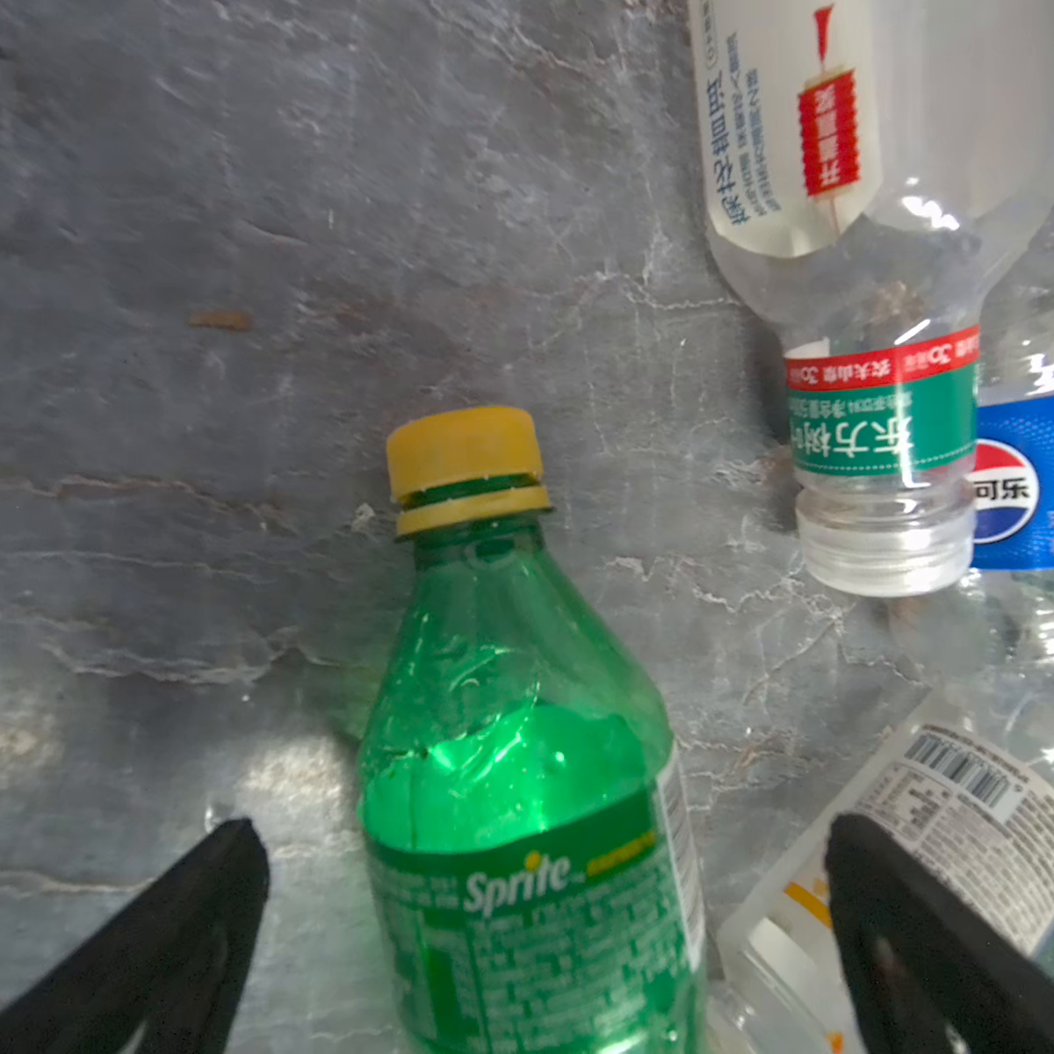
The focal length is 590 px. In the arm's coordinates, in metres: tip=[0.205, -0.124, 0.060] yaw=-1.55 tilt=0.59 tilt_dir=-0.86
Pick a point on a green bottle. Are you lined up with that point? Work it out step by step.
Green bottle: pixel (524, 806)
Spot straight below the gripper: (527, 862)
Gap right in the image ≈ -0.001 m
Gap up in the image ≈ 0.009 m
Image right, in the arm's axes = (cos(yaw), sin(yaw)) = (cos(-1.55), sin(-1.55)) = (0.021, -1.000)
Image up, in the arm's axes = (-sin(yaw), cos(yaw)) = (1.000, 0.021)
Move = gap right * image right + gap up * image up = -0.001 * (0.021, -1.000) + 0.009 * (1.000, 0.021) = (0.009, 0.001) m
Goal = tip + move = (0.205, -0.124) + (0.009, 0.001) = (0.214, -0.123) m
Distance to move = sqrt(0.009^2 + 0.001^2) = 0.009 m
Lined up (within 0.02 m)? 0.009 < 0.02, so yes
